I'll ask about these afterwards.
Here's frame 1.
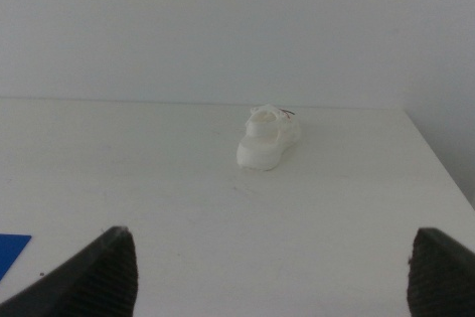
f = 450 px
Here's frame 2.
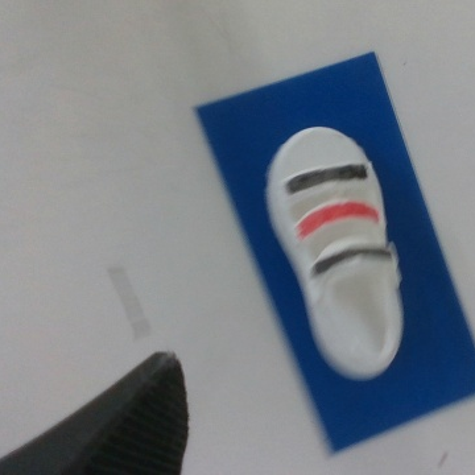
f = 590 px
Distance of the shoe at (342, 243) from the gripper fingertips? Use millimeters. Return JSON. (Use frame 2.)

{"answer_mm": 159}

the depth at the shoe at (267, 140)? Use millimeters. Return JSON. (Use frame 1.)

{"answer_mm": 488}

